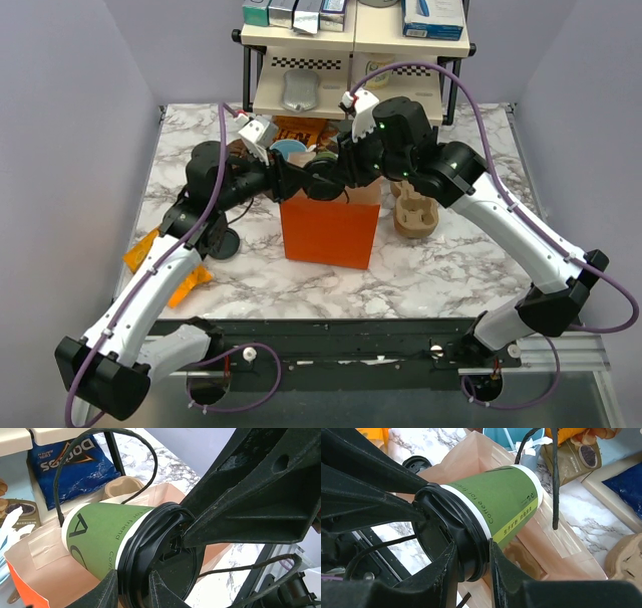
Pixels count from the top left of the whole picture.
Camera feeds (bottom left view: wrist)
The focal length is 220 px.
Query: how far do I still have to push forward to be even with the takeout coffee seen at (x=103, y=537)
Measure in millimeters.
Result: About 28mm, forward only.
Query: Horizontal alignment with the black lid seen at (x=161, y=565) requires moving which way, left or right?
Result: Should be right.
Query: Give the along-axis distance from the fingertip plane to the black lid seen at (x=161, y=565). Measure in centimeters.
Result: About 0.7cm, forward only.
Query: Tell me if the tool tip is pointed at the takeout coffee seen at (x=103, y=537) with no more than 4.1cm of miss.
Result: yes
